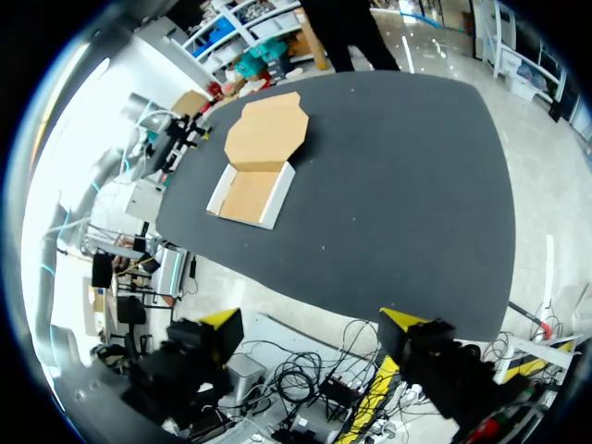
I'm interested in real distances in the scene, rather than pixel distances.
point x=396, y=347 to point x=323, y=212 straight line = 304 mm.
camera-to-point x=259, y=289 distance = 1258 mm.
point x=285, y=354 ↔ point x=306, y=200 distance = 956 mm.
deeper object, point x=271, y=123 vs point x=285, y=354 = Point x=285, y=354.
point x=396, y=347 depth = 78 mm.
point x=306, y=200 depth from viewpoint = 385 mm.
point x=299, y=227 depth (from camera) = 375 mm.
